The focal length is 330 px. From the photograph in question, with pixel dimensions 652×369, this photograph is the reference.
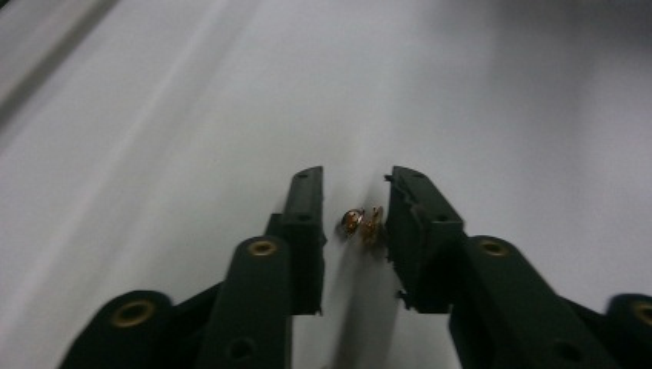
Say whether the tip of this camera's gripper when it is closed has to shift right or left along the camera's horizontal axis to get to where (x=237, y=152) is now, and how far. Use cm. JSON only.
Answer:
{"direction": "left", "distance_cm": 4.3}

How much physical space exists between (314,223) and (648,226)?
0.116 meters

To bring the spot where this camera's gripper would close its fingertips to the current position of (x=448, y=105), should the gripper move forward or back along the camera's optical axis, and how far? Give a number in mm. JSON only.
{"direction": "forward", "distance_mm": 22}

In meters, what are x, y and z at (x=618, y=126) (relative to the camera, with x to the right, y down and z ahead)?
(0.115, -0.022, 0.129)

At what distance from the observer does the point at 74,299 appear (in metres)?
0.100

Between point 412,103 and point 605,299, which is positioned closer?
point 605,299

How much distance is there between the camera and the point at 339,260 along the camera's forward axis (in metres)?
0.105

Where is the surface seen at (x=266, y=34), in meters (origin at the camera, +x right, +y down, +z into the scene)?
(-0.027, -0.069, 0.153)

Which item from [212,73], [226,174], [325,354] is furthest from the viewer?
[212,73]

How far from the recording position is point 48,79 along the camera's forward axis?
0.141 m

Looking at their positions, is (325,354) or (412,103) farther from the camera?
(412,103)

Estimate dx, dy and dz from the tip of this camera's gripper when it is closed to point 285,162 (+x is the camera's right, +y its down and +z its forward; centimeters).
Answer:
(-2.5, -1.5, 1.0)

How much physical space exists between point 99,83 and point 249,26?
70mm

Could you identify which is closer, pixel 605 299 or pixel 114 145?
pixel 605 299

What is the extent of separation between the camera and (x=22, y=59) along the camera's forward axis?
0.146m

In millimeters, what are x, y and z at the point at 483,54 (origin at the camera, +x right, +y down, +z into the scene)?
(71, -58, 147)

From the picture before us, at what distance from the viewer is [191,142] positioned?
0.413 feet

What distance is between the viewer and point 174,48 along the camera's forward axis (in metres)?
0.149

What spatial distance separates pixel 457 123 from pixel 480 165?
0.76 inches

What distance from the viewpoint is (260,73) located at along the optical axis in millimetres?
142

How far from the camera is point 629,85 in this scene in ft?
0.455

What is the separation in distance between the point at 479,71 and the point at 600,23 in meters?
0.071

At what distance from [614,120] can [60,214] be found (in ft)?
0.684

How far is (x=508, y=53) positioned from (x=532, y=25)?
25mm

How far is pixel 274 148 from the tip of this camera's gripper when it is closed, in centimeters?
3.8

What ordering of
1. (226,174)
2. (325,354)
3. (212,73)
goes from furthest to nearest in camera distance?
(212,73) → (226,174) → (325,354)

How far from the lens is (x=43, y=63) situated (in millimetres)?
145
